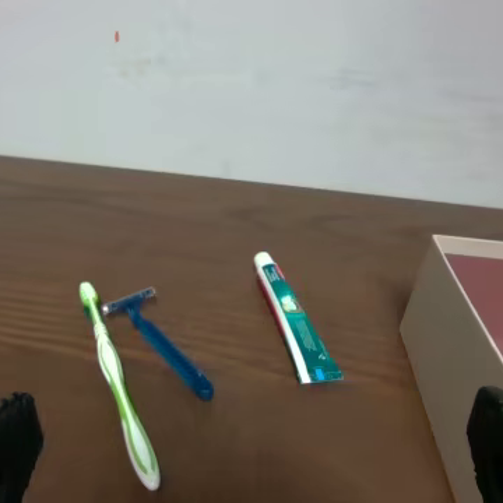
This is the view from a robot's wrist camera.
Measured along the approach axis, the fingertips are short of the blue razor at (126, 306) by 24 cm.
In the wrist camera view, aligning the jaws with the toothbrush at (139, 447) takes a move of 6 cm to the left and 14 cm down.
To line up with the blue razor at (126, 306), the gripper must shift left.
Depth-wise, along the approach, the toothbrush at (139, 447) lies in front of the fingers by 11 cm.
The side of the gripper that the toothpaste at (316, 365) is on is the right.
